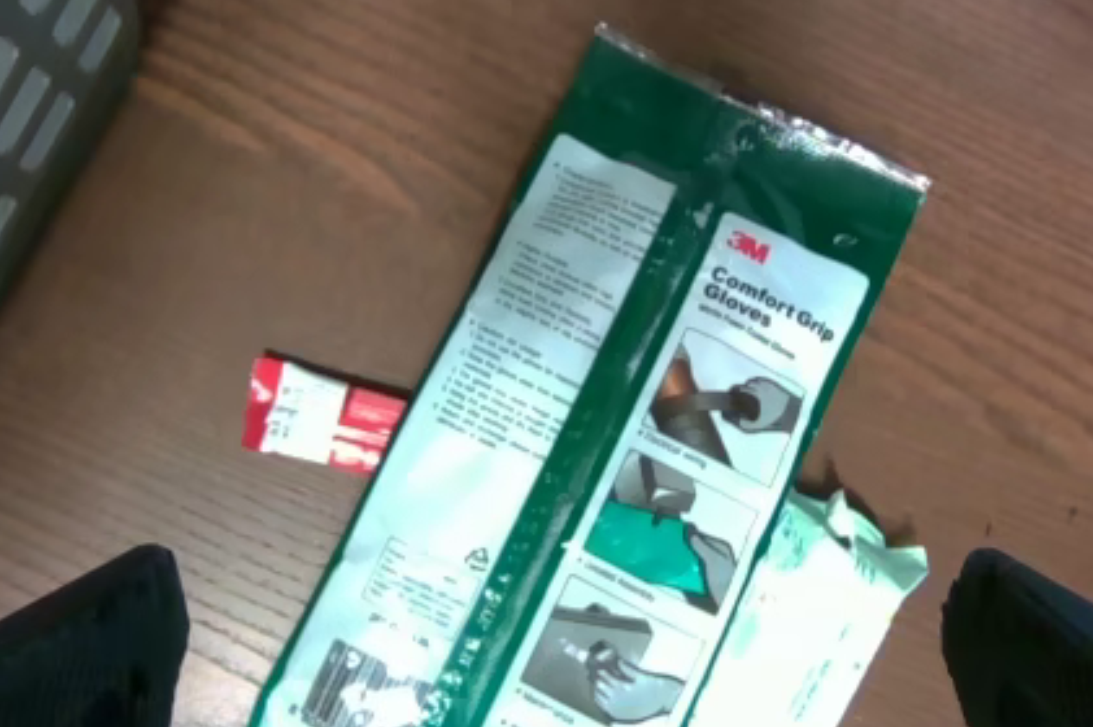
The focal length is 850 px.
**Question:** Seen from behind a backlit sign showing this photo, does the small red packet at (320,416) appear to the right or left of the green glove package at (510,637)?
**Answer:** right

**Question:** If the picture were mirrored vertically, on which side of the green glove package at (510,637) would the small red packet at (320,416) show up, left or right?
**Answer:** left

